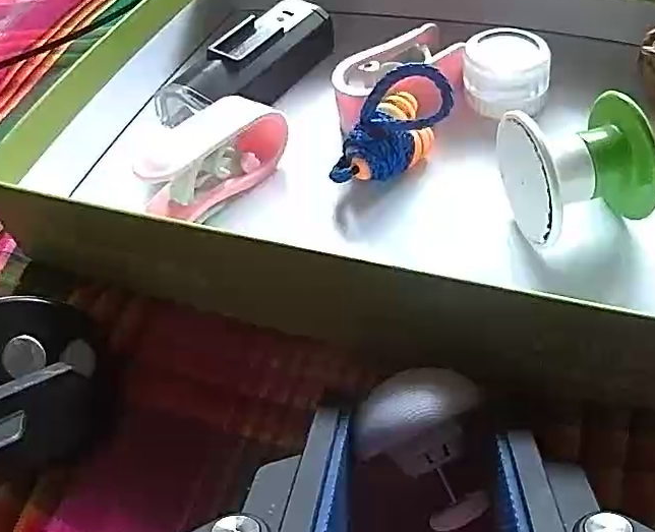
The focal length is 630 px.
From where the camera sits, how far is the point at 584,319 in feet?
0.329

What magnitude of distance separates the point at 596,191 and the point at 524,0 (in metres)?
0.101

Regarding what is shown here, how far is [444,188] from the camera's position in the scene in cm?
17.0

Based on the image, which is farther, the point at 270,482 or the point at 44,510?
the point at 44,510

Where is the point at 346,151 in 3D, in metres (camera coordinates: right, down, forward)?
(0.005, -0.032, 0.171)

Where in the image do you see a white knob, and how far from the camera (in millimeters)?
[413, 409], 107 millimeters

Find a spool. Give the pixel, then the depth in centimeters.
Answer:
(579, 172), 13.4 centimeters

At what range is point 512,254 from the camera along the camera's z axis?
152 millimetres

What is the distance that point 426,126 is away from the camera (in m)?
0.158

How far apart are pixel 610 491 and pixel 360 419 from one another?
5.4 centimetres

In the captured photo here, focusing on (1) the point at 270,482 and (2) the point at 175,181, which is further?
(2) the point at 175,181

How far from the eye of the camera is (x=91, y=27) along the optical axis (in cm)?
27.0

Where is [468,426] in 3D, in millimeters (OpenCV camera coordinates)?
(25, 29, 109)

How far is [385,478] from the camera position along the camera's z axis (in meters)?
0.123

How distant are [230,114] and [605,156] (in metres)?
0.101

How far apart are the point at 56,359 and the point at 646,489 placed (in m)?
0.133

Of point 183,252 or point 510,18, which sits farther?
point 510,18

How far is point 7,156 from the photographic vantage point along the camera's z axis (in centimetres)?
16.9

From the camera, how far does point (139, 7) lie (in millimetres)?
206

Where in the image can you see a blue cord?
[392, 142]
